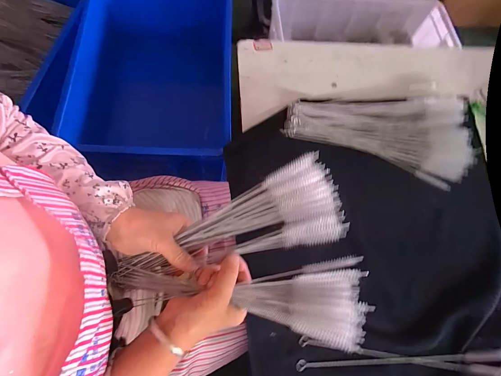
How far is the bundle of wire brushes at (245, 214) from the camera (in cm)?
34.8
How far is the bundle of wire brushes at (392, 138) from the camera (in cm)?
48.8
